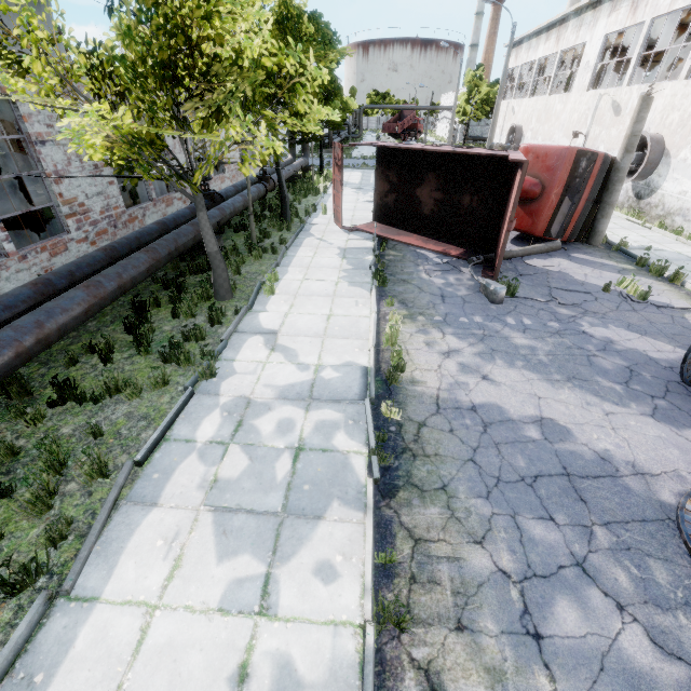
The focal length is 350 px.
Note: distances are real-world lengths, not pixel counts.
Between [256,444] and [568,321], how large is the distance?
7550mm

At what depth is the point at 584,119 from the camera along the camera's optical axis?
70.2 ft

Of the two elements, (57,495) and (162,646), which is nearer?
(162,646)

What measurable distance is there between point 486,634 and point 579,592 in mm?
1115

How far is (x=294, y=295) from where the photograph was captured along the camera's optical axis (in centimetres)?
915

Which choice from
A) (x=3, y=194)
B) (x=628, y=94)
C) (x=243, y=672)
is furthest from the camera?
(x=628, y=94)

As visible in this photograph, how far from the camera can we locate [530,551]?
12.5 ft

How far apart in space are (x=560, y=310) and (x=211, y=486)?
8.66 metres

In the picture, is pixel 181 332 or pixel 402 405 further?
pixel 181 332

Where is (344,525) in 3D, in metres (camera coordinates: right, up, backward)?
(-0.01, -2.10, -4.04)

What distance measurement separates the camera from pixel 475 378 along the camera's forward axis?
249 inches

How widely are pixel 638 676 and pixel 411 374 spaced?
4347mm

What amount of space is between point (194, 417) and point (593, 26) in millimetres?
31123

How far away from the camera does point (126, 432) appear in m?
5.17

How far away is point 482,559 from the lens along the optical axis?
12.3ft

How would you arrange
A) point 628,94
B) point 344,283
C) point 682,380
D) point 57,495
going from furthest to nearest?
point 628,94 > point 344,283 > point 682,380 > point 57,495

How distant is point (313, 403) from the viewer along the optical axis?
226 inches

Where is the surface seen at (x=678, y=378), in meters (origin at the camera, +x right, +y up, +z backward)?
(6.18, -0.61, -6.41)

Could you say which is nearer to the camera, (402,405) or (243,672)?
(243,672)

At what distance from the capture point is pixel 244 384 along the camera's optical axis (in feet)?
20.0

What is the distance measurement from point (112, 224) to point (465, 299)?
37.1ft

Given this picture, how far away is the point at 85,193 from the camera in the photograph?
33.2ft

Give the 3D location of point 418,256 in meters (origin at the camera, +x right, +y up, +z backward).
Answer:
(2.49, 3.04, -11.80)
